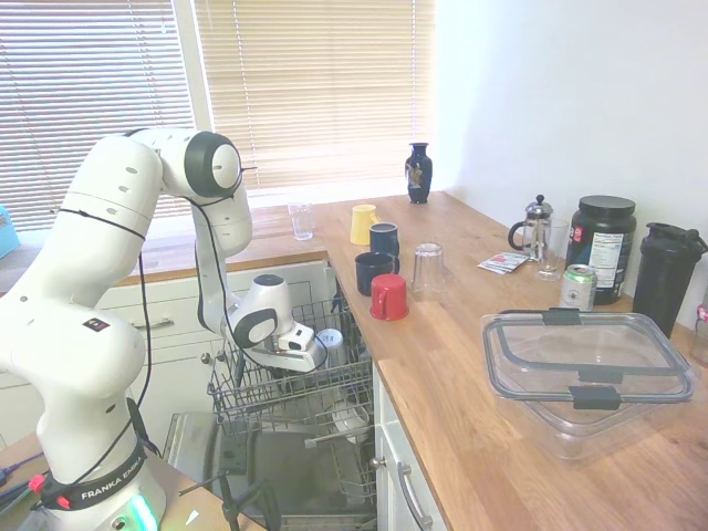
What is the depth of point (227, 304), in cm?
95.3
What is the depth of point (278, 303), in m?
0.980
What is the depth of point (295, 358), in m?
1.064
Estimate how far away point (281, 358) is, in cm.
107.8
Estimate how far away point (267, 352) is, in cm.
108.5
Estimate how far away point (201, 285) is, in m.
0.929
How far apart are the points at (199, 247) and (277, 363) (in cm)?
37.4
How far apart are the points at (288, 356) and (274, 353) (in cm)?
3.7
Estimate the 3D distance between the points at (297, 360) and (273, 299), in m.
0.189
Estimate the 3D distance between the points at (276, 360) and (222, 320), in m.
0.212
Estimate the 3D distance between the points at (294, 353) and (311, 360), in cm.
4.6
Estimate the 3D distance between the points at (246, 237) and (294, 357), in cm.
37.3
